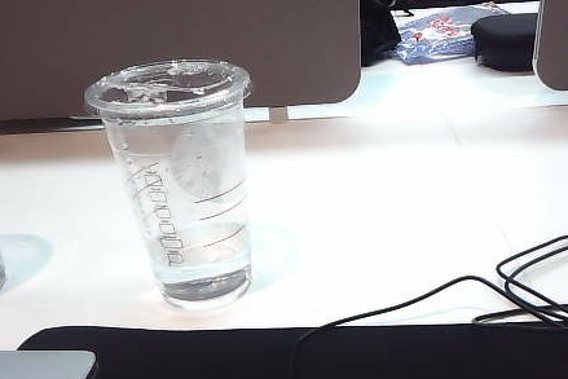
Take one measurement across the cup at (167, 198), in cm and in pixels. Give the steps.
True span ≈ 15.7 cm
Edges: (167, 62), (167, 300)
Span in the image = 300 - 62 = 238 px
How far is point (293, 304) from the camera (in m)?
0.399
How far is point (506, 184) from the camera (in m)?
0.541
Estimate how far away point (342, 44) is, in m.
0.681
